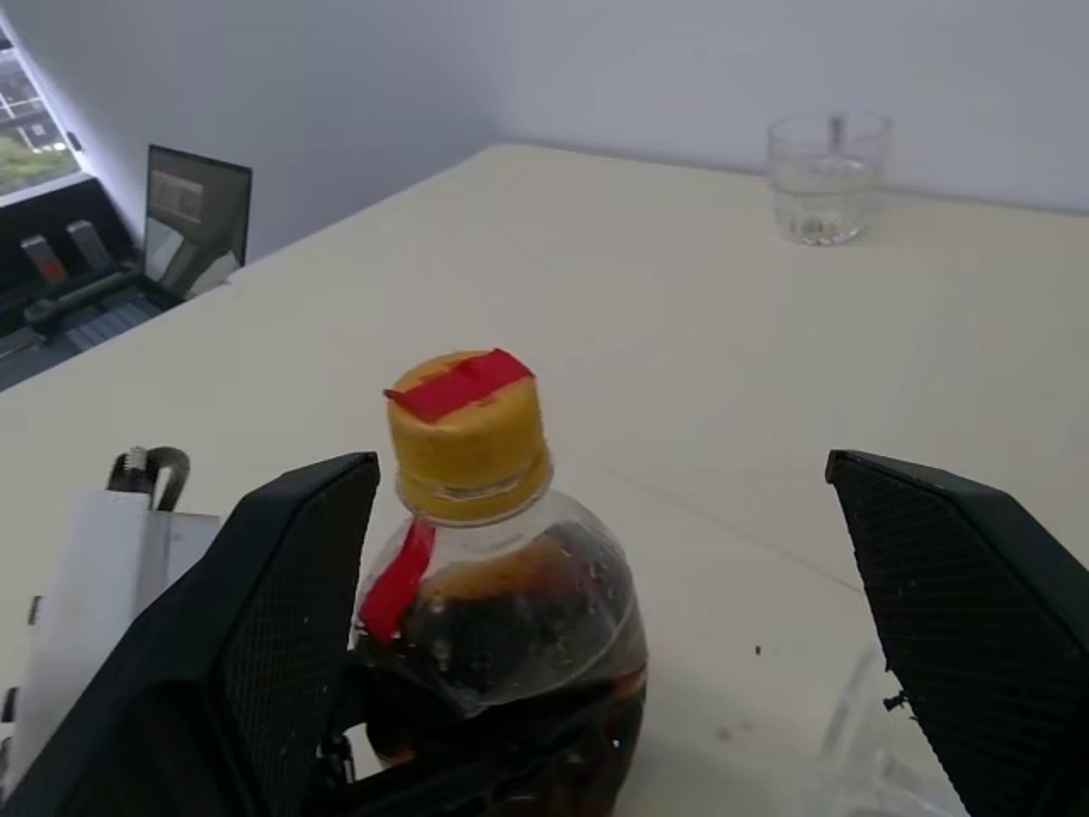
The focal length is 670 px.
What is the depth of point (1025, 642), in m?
0.063
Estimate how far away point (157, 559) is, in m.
0.123
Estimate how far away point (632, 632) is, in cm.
15.1
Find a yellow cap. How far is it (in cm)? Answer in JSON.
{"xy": [463, 428], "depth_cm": 11.1}
